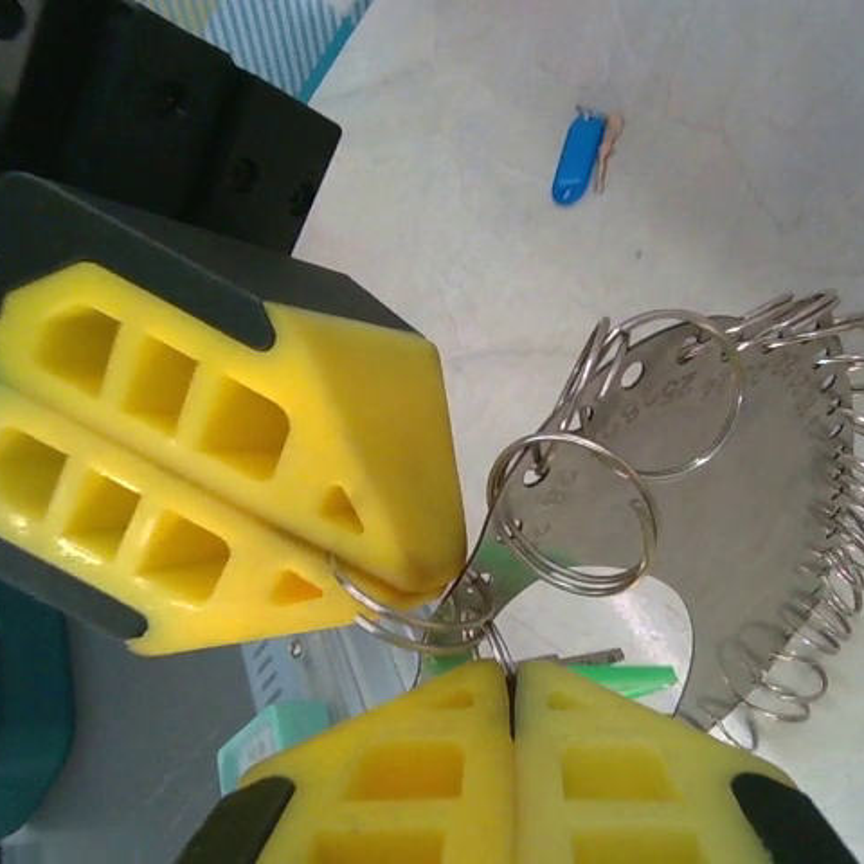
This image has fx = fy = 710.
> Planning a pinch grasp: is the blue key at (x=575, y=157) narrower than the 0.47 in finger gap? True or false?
false
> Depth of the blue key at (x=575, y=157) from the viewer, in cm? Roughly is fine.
roughly 34 cm
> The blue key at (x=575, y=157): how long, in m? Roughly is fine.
roughly 0.05 m
